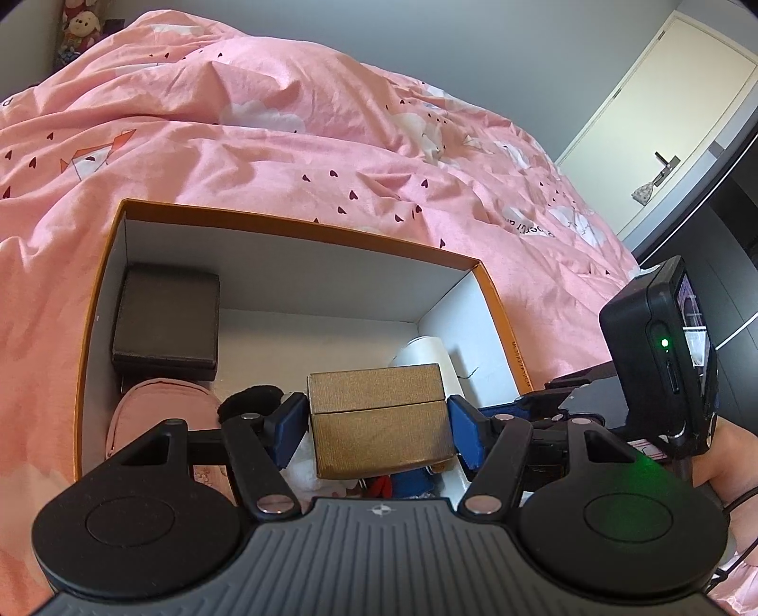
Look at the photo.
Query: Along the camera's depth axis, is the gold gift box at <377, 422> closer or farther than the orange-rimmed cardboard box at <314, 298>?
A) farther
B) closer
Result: B) closer
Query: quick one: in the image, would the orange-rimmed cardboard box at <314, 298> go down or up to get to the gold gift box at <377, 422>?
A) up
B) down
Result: B) down
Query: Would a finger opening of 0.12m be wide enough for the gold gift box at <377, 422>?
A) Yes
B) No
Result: A) Yes
